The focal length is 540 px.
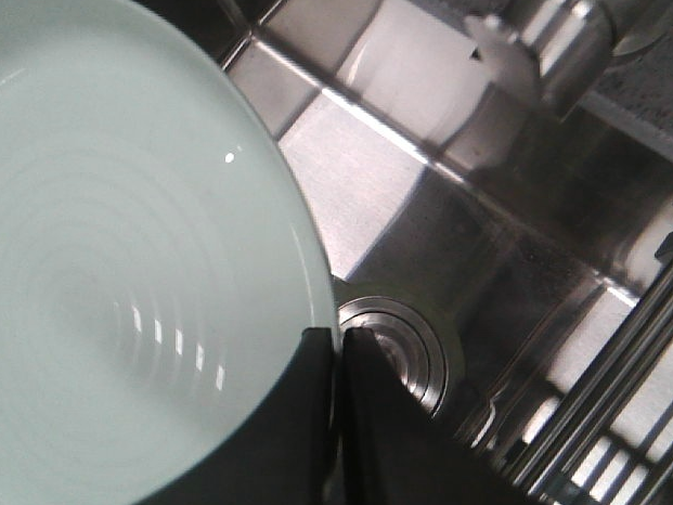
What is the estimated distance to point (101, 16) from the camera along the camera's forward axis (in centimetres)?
14.0

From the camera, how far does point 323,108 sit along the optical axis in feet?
1.561

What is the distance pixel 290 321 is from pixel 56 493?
0.099 m

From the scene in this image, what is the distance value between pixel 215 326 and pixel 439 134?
34.6 cm

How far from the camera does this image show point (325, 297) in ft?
0.444

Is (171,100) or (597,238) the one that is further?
(597,238)

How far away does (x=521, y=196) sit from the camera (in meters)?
0.455

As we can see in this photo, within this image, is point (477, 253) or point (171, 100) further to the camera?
point (477, 253)

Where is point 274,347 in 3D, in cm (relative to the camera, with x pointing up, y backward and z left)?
(-2.6, -14.7, 1.7)

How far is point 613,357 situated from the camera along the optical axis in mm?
238

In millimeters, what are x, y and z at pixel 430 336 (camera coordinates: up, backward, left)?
(-66, -423, -74)

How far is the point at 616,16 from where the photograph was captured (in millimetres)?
173

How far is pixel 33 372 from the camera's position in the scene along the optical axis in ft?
0.567

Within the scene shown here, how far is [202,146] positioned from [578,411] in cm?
19.4

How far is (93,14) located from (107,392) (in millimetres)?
109

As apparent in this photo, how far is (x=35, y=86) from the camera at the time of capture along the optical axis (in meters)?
0.160

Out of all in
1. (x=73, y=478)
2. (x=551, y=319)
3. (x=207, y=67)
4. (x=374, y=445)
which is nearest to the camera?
(x=374, y=445)

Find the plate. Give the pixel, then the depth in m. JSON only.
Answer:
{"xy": [124, 273], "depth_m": 0.161}
